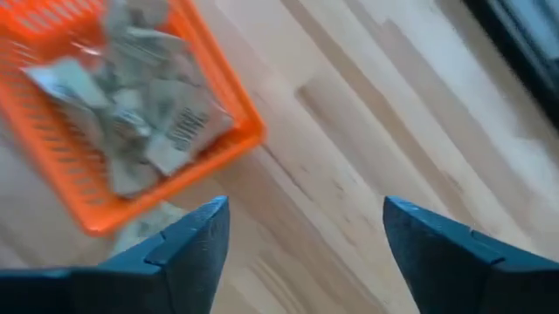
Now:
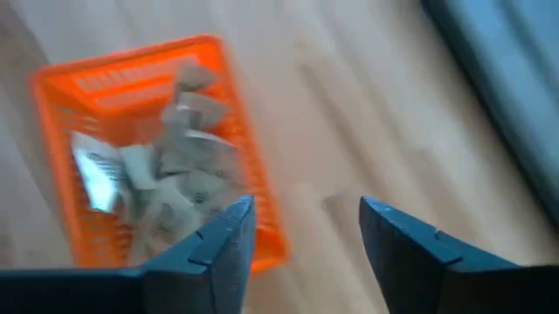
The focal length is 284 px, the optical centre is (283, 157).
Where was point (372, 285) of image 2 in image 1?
[362, 165]
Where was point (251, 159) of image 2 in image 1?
[205, 45]
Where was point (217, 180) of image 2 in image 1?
[180, 85]
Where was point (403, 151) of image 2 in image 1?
[371, 25]
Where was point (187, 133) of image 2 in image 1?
[130, 33]
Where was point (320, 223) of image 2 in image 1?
[299, 115]
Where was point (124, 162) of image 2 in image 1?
[69, 84]
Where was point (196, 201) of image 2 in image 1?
[160, 113]
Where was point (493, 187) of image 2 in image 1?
[469, 48]
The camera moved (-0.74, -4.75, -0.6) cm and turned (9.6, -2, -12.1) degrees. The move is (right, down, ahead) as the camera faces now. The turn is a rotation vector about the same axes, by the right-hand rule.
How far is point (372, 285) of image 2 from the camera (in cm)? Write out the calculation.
Same point in image 1: (362, 165)
Lens distortion: small
With the camera's turn undone = (362, 165) rotated by (-9.6, 2, 12.1) degrees = (366, 232)
Shift in y = 232 - 285 = -53 px
Pixels from centre = 232 - 157 = 75 px
Depth = (focal length * move down - pixels from centre * move ahead) / shift = (284 * (-4.75) - 75 * (-0.6)) / (-53) = (-1349 - (-45)) / (-53) = -1304 / (-53) = 24.6 cm
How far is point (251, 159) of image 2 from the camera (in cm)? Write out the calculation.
Same point in image 1: (205, 45)
Lens distortion: small
With the camera's turn undone = (205, 45) rotated by (-9.6, 2, 12.1) degrees = (238, 86)
Shift in y = 86 - 159 = -73 px
Pixels from centre = 86 - 157 = -71 px
Depth = (focal length * move down - pixels from centre * move ahead) / shift = (284 * (-4.75) - (-71) * (-0.6)) / (-73) = (-1349 - 42.6) / (-73) = -1391.6 / (-73) = 19.1 cm
